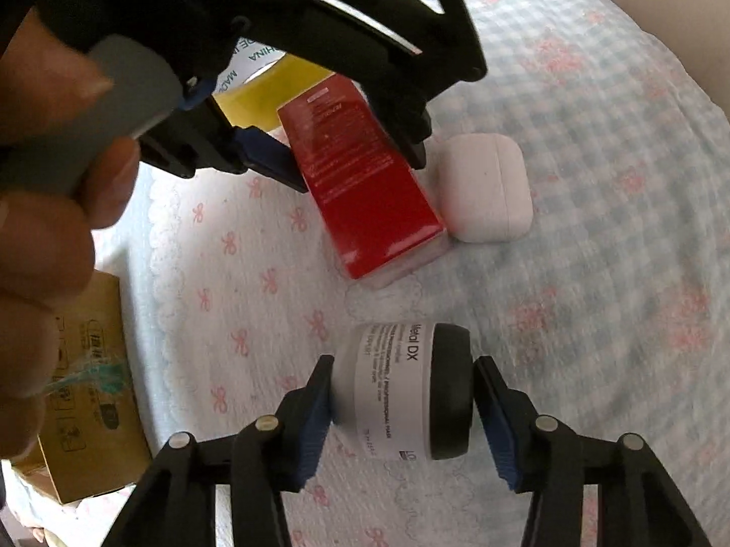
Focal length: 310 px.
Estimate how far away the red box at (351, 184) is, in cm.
11.7
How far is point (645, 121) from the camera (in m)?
0.14
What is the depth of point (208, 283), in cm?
15.0
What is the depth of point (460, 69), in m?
0.07
